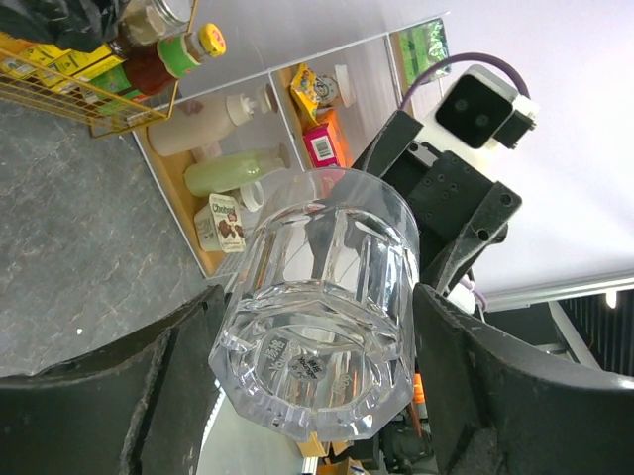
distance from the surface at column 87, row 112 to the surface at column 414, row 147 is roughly 16.4 inches
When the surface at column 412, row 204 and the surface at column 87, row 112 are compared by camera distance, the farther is the surface at column 87, row 112.
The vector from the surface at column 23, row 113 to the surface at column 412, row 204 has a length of 17.4 inches.
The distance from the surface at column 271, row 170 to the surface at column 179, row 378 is 23.9 inches.
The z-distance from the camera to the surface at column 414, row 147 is 10.3 inches.
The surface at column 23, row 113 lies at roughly 16.8 inches from the camera.
